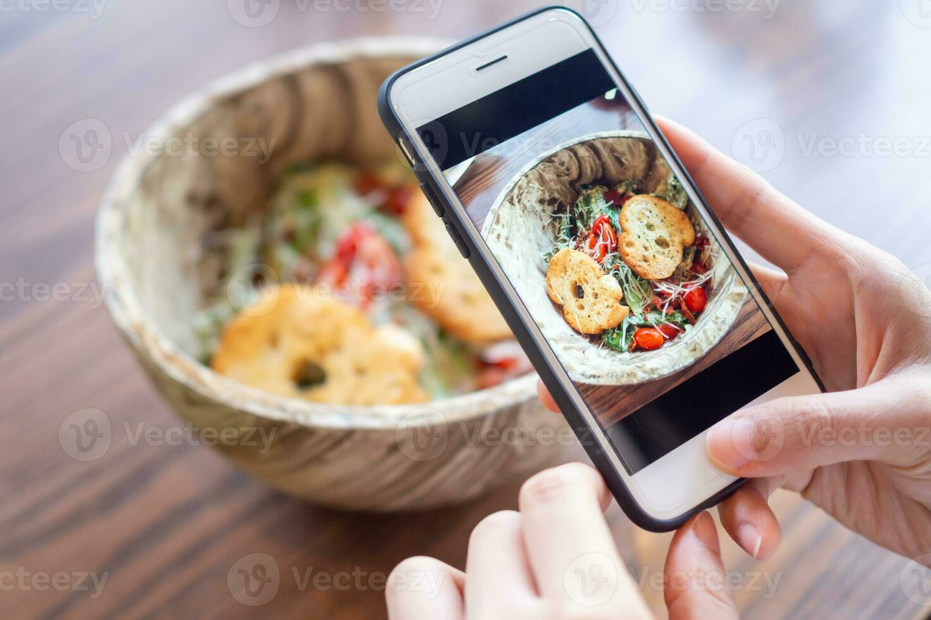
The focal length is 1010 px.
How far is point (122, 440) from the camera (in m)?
0.375
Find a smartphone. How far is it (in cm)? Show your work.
Position in the image: (594, 253)
Opposite edges: (467, 41), (736, 487)
Size in pixels = √((736 - 467)² + (487 - 41)²) = 521 px
Real size ≈ 14.9 cm
Distance = focal length · real size / size in pixels = 1010 · 14.9 / 521 = 28.9 cm
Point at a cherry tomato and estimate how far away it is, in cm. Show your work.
Position in the image: (362, 264)
Opposite edges: (332, 257), (400, 272)
Size in pixels = √((400 - 332)² + (272 - 257)²) = 70 px
Real size ≈ 2.9 cm
Distance = focal length · real size / size in pixels = 1010 · 2.9 / 70 = 41.8 cm
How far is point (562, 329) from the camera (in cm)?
28.0
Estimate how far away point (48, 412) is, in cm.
38.2
